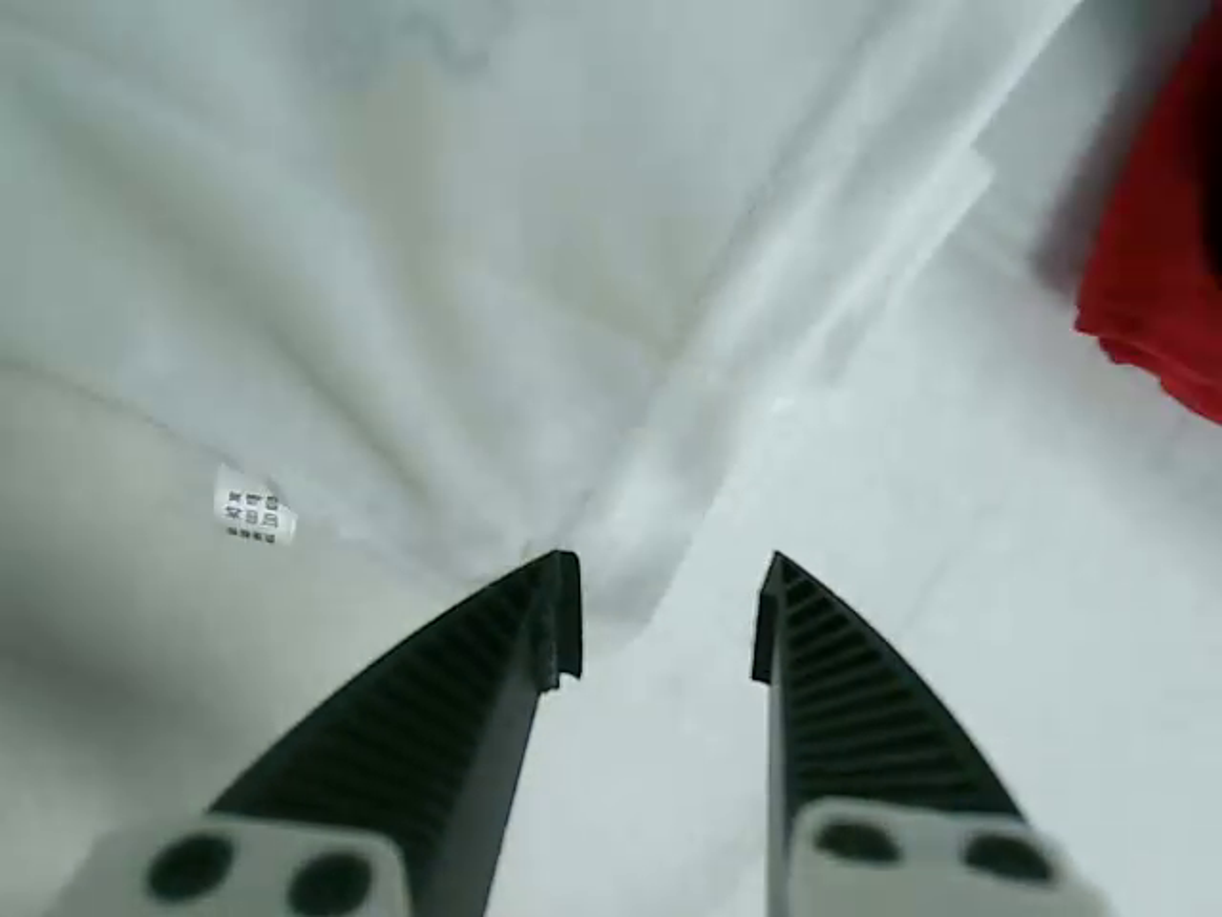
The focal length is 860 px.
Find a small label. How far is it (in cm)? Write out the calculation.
Position in the image: (251, 514)
Edge pixels: (214, 492), (295, 534)
Size in pixels = √((295 - 214)² + (534 - 492)²) = 91 px
Physical size ≈ 1.8 cm
Depth = focal length · physical size / size in pixels = 860 · 1.8 / 91 = 17.0 cm
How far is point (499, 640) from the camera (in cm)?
11.2
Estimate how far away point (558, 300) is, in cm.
16.6
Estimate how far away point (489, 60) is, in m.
0.151
